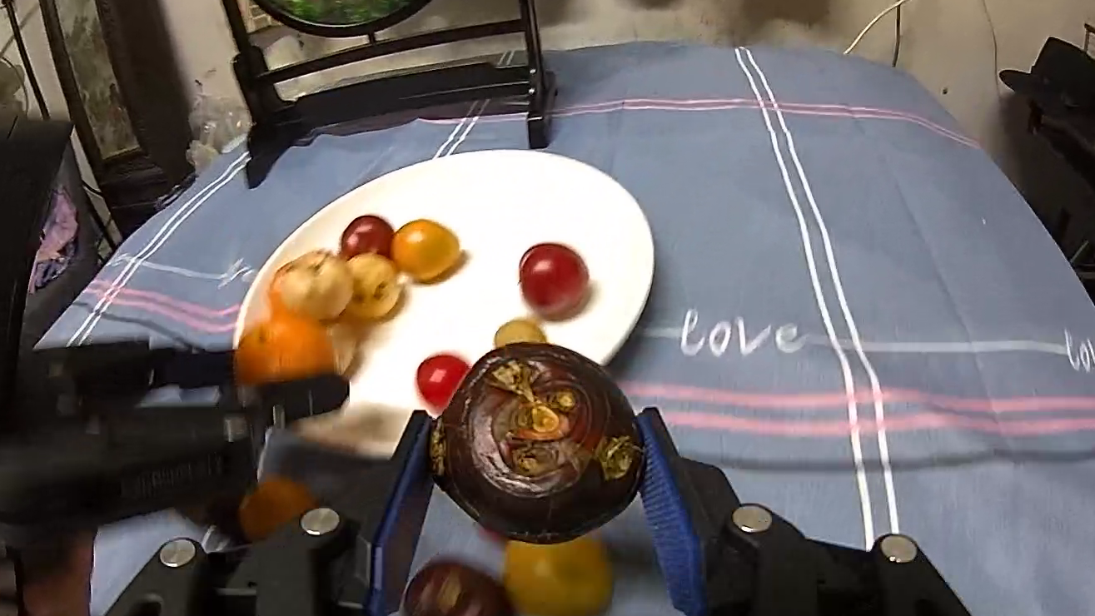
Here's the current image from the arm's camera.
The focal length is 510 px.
1. Distance, the dark purple mangosteen at (x=538, y=445) to the black stand at (x=401, y=84)?
1) 25 centimetres
2) 36 centimetres
3) 51 centimetres
3
2. Planning a pinch grasp on the dark purple mangosteen at (x=538, y=445): how wide is it?
1) 15 centimetres
2) 8 centimetres
3) 4 centimetres
4) 26 centimetres
3
